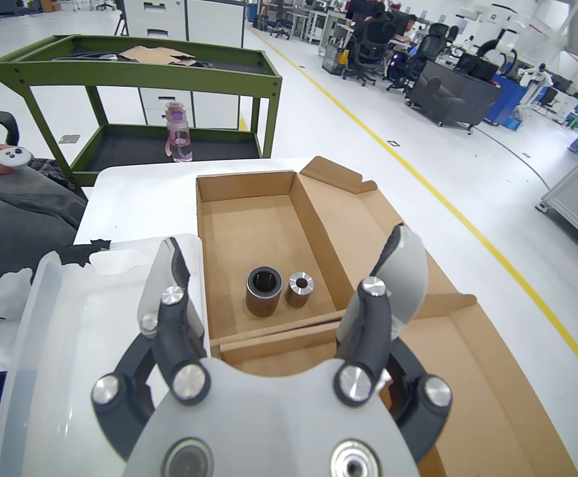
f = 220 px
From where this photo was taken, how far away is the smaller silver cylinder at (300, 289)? 339 millimetres
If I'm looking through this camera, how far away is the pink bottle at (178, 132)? 777 millimetres
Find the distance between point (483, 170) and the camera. 2347 millimetres
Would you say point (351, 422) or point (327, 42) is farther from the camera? Point (327, 42)
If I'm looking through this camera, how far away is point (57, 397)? 249 millimetres
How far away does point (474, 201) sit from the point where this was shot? 1864 millimetres
